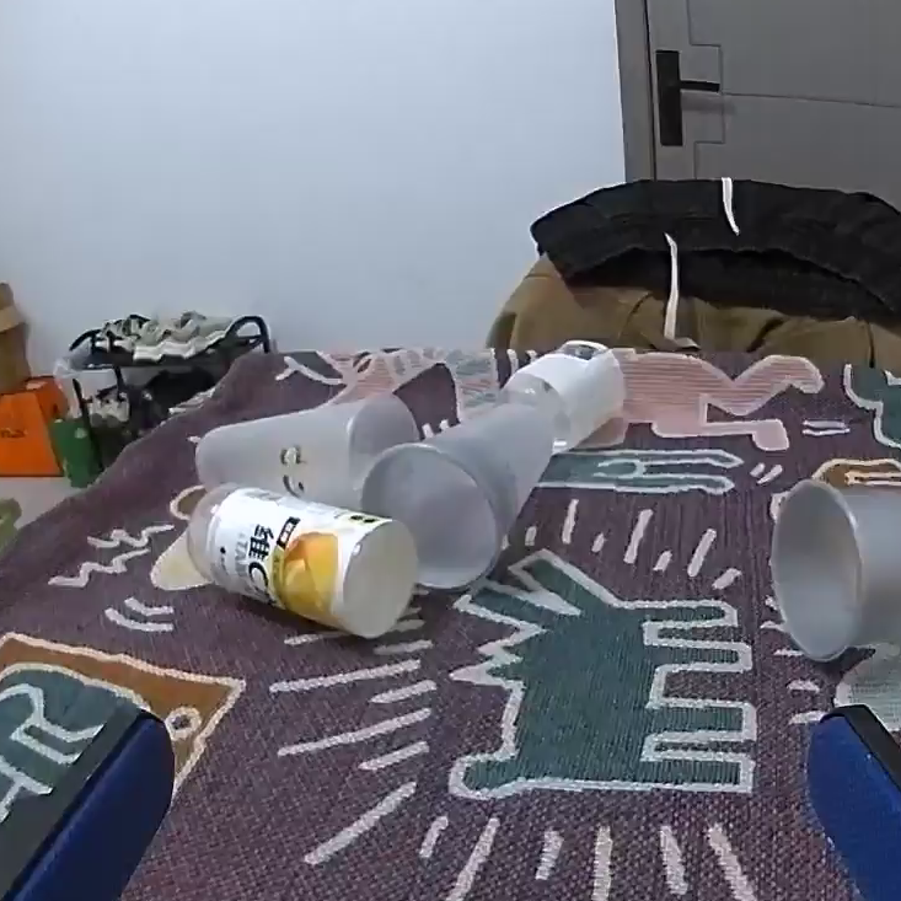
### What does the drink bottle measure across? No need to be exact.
I'd put it at 2 in.

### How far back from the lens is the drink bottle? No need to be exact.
About 15 in from the camera.

